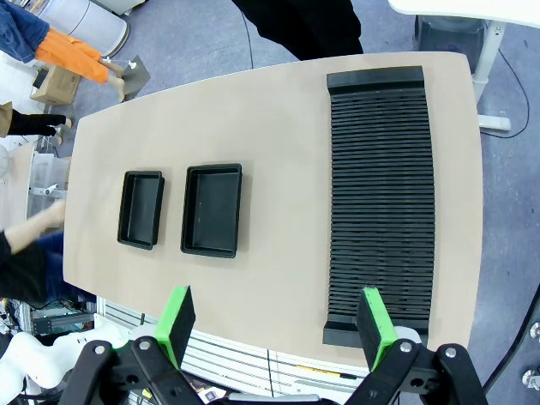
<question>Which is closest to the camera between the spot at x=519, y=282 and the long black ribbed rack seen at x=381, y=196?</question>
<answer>the long black ribbed rack seen at x=381, y=196</answer>
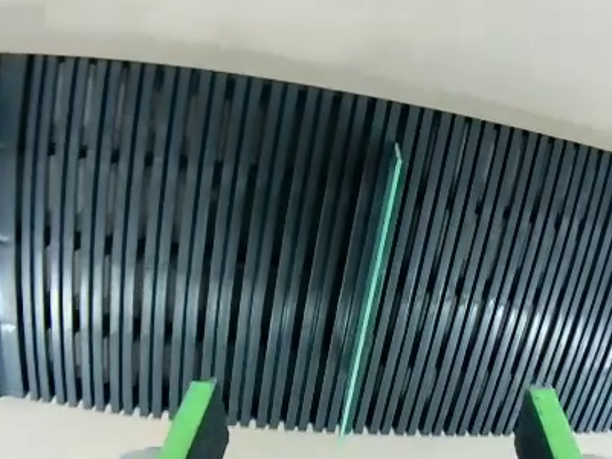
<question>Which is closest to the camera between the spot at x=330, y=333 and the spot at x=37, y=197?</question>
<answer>the spot at x=37, y=197</answer>
